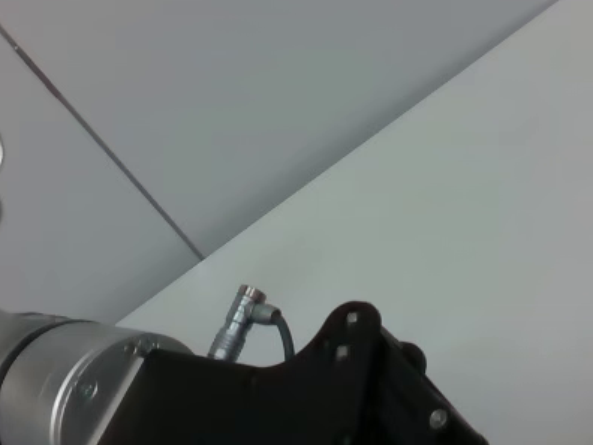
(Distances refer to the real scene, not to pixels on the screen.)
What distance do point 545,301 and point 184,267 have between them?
1.077 feet

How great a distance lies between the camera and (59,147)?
0.658 m

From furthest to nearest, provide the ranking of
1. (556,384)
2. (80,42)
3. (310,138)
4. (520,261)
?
(310,138), (80,42), (520,261), (556,384)

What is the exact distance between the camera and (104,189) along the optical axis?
0.685m

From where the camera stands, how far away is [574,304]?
49.8 cm

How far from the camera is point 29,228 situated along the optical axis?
2.239 ft

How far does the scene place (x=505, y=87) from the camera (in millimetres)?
681

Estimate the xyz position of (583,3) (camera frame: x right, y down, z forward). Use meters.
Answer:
(0.224, -0.171, 0.707)

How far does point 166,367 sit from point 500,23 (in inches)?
21.77

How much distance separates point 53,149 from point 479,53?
344 millimetres

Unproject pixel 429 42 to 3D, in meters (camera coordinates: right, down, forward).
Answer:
(0.105, -0.143, 0.718)

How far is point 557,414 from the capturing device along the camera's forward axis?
1.493 ft

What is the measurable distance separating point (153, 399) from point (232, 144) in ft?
1.524

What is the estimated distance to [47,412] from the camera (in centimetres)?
26.2

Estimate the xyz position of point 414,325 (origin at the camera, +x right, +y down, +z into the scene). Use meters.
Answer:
(0.072, 0.063, 0.552)

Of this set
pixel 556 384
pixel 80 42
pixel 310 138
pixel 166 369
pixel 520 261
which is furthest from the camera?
pixel 310 138

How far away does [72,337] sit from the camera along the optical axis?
28.6 cm

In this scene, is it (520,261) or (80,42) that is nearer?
(520,261)

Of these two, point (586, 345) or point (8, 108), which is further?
point (8, 108)

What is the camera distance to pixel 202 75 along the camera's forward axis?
0.668 m

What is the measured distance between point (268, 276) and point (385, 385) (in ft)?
1.531

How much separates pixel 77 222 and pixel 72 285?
2.22 inches

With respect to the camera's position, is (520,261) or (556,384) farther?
(520,261)
